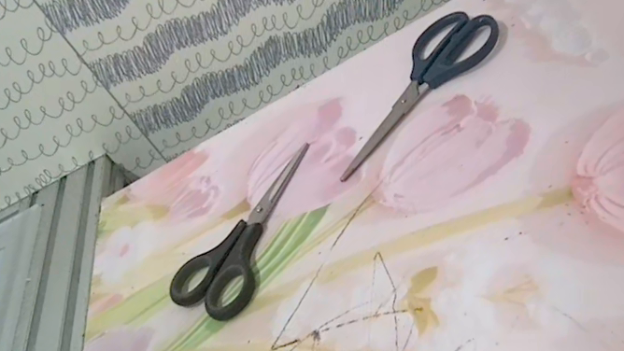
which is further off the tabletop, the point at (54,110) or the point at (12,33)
the point at (12,33)

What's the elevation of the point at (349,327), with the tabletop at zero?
0.0 cm

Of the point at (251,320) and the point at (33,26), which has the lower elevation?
the point at (251,320)

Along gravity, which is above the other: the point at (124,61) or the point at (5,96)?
the point at (5,96)

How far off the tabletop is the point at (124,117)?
2.2 cm

